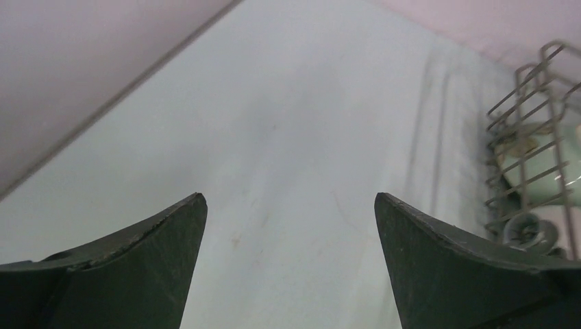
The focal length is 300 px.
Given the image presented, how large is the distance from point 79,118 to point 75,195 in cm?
8.7

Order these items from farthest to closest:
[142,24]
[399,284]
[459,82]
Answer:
[459,82] > [142,24] > [399,284]

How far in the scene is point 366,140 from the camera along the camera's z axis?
1.097ft

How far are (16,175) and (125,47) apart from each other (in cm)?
16.0

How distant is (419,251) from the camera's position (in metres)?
0.097

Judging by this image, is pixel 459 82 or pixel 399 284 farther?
pixel 459 82

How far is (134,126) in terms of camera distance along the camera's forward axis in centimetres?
28.2

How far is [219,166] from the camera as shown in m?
0.278

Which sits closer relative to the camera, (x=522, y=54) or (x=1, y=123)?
(x=1, y=123)

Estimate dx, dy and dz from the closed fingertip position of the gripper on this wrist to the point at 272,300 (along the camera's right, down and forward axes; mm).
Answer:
(-13, 88, 79)

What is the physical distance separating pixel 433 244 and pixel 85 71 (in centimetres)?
33.2

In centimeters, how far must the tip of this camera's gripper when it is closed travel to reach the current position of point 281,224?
11.8

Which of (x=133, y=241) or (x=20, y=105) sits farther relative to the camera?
(x=20, y=105)

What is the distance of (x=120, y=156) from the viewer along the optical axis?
263mm

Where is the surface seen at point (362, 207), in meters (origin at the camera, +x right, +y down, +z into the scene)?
(0.069, 0.041, 0.289)

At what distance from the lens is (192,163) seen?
27.4cm

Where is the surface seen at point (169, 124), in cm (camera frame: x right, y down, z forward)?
(-12.2, -4.0, 29.0)

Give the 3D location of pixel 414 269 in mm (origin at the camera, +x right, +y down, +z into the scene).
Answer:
(42, 36, 101)

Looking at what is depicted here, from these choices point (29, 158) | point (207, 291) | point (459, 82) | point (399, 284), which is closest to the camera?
point (399, 284)

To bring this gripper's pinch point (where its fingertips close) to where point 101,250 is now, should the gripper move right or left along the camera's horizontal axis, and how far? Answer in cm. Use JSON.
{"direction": "left", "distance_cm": 5.0}

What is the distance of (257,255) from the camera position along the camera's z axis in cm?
24.4

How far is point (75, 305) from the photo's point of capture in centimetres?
6.1

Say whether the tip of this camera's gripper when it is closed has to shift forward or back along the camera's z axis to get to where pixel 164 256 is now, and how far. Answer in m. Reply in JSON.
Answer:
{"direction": "back", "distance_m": 0.048}

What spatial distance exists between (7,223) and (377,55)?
0.440 meters

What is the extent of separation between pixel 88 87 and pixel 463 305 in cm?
34.7

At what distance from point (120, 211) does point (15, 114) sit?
0.389 feet

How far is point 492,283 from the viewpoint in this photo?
0.203 ft
